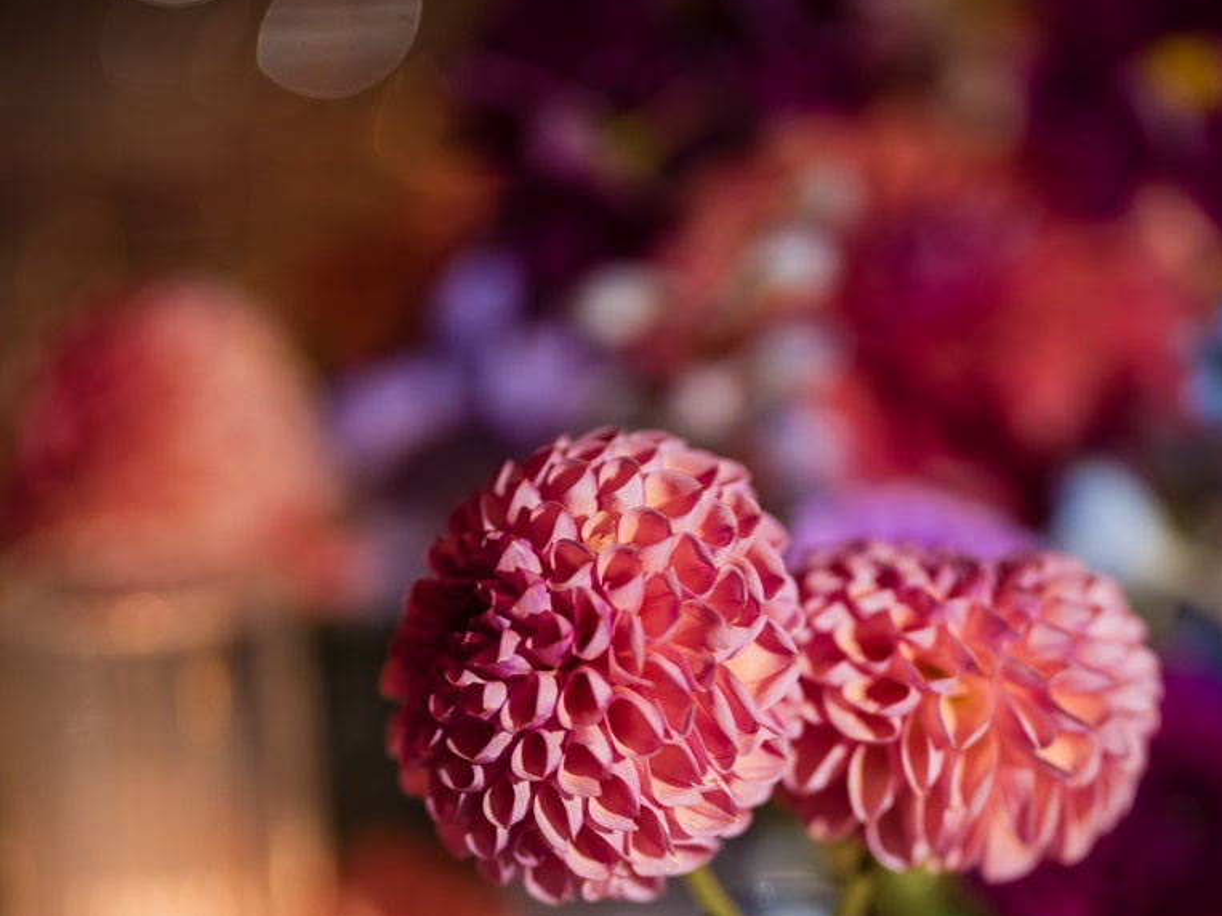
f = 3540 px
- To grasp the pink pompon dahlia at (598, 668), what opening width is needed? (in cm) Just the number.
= 5.8
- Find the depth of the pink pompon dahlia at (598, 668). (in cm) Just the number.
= 42.3
